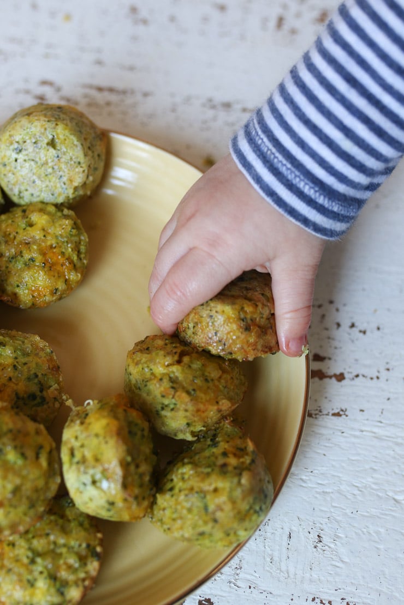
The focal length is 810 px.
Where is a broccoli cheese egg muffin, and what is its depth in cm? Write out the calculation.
Position in the image: (110, 459)
Edge pixels: (100, 400), (119, 520)
Apparent size = √((119 - 100)² + (520 - 400)²) = 121 px
Physical size ≈ 4.4 cm
Depth = focal length × physical size / apparent size = 810 × 4.4 / 121 = 29.5 cm
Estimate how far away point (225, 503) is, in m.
0.294
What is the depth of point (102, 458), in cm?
28.7
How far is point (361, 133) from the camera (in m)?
0.313
